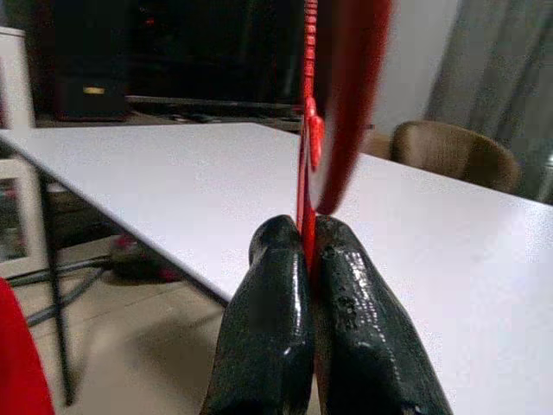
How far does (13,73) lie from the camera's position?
3.295 ft

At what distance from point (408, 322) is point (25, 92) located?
1.304m

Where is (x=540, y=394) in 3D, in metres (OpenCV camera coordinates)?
(0.183, 0.133, 0.243)

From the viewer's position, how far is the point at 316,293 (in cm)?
7.2

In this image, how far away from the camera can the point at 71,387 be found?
2.617ft

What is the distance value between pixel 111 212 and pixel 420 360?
397 mm

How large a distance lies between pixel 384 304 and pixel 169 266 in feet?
0.977

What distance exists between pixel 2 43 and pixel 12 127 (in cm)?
23.1

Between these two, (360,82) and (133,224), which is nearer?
(360,82)

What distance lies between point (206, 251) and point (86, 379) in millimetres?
783

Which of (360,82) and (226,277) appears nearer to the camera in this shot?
(360,82)

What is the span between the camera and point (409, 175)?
2.606ft

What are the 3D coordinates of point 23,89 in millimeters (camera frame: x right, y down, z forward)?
(-759, -341, 1037)

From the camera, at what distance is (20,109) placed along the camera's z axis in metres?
1.050

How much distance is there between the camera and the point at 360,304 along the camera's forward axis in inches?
2.46

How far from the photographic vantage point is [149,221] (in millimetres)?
389

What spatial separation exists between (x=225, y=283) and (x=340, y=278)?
25.2 cm

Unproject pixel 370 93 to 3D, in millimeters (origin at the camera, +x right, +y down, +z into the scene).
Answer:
(19, -22, 69)

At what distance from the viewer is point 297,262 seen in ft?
0.225

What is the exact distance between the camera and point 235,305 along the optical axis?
0.068 m
